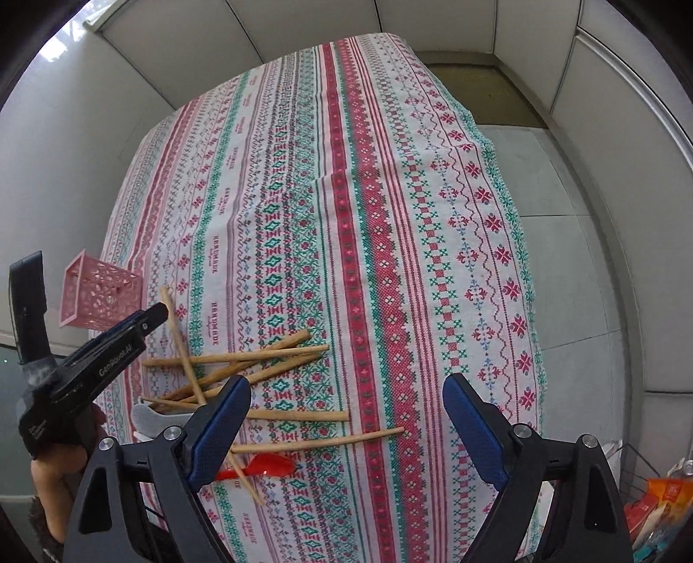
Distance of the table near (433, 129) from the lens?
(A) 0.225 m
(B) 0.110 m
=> (A) 0.225 m
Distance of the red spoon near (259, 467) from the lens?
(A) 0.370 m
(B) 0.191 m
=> (B) 0.191 m
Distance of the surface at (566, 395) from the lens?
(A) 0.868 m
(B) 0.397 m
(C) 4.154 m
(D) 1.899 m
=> (B) 0.397 m
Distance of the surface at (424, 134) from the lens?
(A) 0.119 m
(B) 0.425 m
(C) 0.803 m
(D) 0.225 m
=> (D) 0.225 m
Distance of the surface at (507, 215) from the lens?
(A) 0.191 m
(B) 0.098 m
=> (A) 0.191 m
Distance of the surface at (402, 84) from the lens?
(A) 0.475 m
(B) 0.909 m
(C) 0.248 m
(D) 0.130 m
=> (C) 0.248 m
